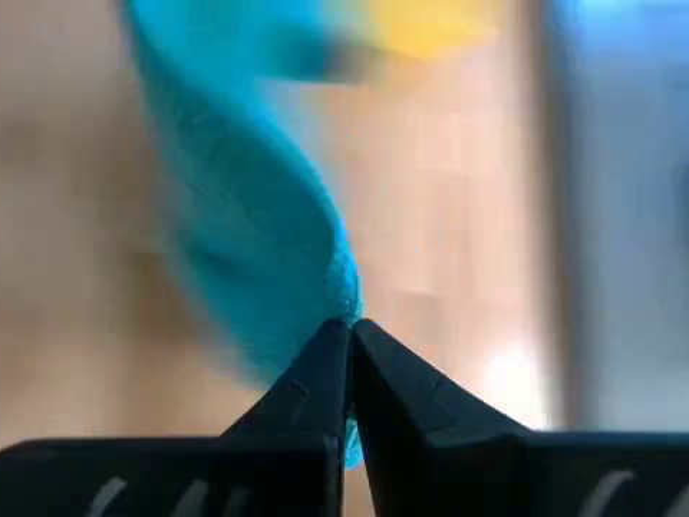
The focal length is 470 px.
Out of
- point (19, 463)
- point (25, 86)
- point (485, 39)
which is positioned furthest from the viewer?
point (485, 39)

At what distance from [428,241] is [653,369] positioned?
0.363 meters

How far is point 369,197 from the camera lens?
393 millimetres

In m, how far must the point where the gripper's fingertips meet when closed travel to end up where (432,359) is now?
0.316

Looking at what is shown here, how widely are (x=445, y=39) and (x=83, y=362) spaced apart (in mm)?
410

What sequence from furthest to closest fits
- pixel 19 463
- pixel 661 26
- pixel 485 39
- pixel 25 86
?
pixel 661 26 > pixel 485 39 > pixel 25 86 > pixel 19 463

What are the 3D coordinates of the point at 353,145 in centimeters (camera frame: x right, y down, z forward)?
(0.7, -9.4, 39.4)

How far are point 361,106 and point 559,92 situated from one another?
0.290m

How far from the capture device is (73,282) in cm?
26.6

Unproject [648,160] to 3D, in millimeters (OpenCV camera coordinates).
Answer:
(397, -129, 647)

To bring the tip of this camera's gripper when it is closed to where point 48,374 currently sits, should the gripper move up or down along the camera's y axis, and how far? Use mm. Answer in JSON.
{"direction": "down", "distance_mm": 48}

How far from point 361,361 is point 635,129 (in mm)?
693

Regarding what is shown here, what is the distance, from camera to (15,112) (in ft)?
0.864

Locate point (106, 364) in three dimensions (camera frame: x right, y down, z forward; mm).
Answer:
(-145, 64, 271)

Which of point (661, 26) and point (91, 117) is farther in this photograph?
point (661, 26)

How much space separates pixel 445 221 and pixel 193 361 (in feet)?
0.835

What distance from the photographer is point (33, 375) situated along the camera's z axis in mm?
250

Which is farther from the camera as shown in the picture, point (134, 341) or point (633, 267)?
point (633, 267)

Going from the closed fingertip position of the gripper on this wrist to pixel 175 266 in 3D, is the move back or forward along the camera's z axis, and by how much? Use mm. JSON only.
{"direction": "forward", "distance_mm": 190}

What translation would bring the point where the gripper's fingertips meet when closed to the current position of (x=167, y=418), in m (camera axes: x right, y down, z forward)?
(-0.113, 0.082, 0.175)

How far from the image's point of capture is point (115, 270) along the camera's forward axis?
11.02 inches

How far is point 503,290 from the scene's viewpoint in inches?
18.13

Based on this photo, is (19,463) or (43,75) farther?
(43,75)

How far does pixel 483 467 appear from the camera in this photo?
0.045 metres

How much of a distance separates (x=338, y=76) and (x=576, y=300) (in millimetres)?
344

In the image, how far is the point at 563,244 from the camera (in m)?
0.522

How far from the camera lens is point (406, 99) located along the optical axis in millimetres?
434
